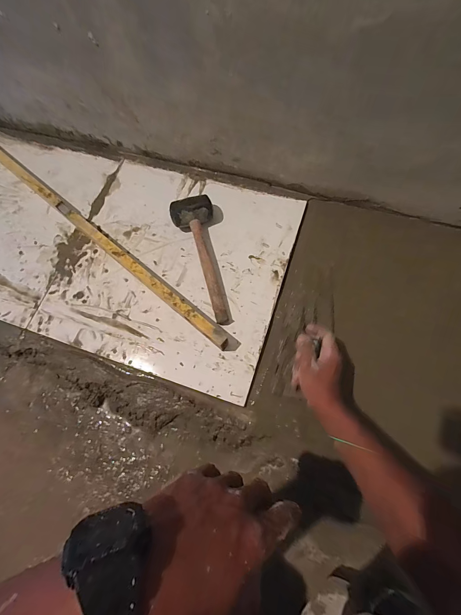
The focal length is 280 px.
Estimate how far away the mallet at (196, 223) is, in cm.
61.8
